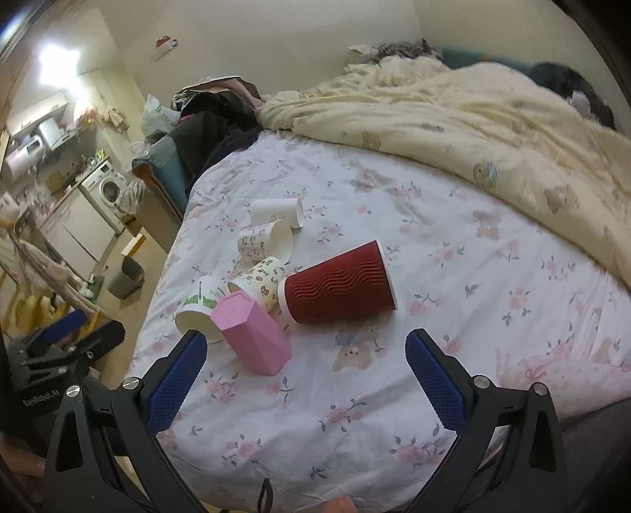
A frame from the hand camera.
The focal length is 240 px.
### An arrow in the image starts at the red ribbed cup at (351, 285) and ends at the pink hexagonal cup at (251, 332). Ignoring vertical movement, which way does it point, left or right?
left

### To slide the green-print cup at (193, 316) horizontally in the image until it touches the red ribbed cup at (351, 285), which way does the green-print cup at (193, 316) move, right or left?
right

